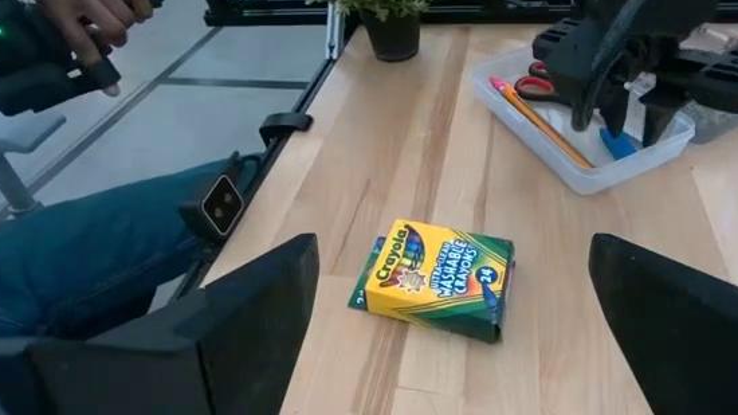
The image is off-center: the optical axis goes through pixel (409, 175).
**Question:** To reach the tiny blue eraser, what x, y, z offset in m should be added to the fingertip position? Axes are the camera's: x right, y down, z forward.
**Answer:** (0.191, -0.047, 0.308)

